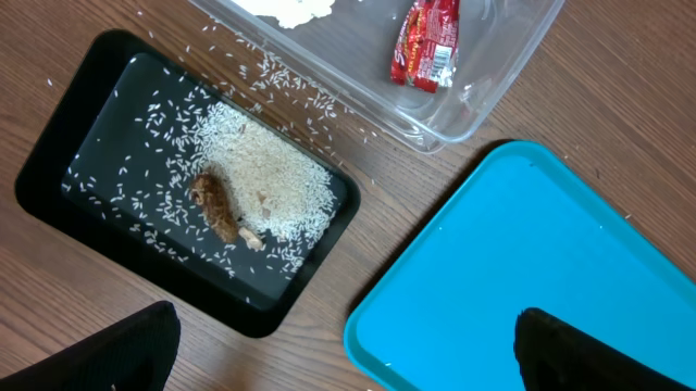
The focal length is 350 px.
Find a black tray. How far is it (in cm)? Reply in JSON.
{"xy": [92, 135], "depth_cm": 33.9}
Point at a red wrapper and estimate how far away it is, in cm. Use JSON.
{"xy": [426, 43], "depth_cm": 32.1}
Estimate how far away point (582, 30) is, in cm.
35.6
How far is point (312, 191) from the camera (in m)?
0.360
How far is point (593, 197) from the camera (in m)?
0.368
